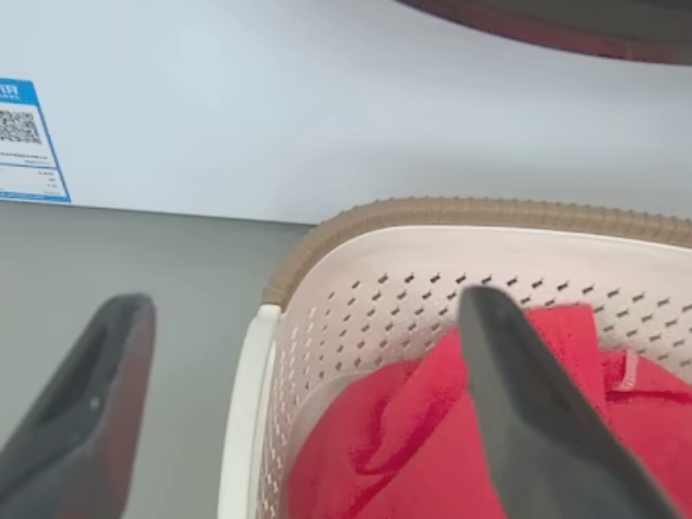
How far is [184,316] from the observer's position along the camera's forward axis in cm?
47.9

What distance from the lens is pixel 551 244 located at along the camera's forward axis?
0.407 metres

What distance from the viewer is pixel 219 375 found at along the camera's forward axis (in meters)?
0.461

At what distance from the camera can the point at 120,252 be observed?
0.497 m

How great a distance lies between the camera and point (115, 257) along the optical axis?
49.4 centimetres

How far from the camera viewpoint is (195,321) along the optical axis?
0.480 metres

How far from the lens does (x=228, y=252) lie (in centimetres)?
50.9

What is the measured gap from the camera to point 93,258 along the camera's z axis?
0.491 metres
